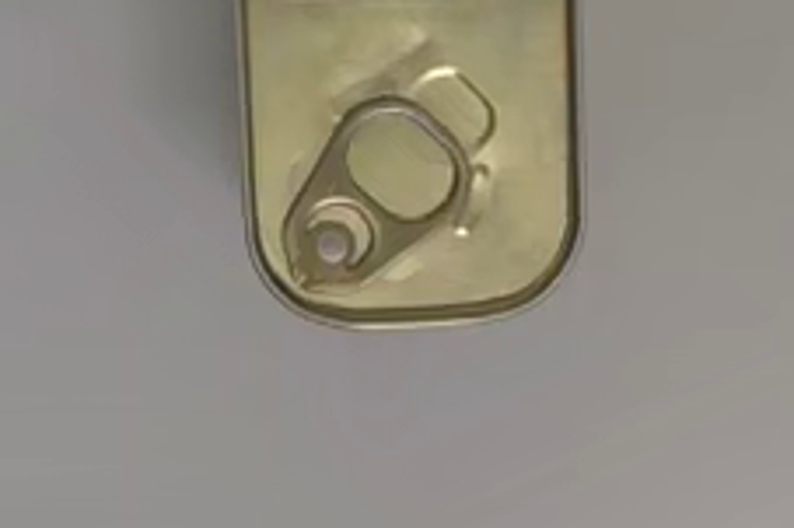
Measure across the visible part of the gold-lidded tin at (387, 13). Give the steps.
Actual span: about 5.6 cm
Endpoints: (239, 17), (575, 10)
Span in the image = sqrt((575 - 239)^2 + (17 - 10)^2) = 336 px
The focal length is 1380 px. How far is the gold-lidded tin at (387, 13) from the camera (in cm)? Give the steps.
Depth = focal length * actual span / span in the image = 1380 * 5.6 / 336 = 23.0 cm
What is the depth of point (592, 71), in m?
0.279
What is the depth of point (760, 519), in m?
0.296
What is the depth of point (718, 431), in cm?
29.2
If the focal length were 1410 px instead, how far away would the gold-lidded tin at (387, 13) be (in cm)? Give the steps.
Depth = focal length * actual span / span in the image = 1410 * 5.6 / 336 = 23.5 cm
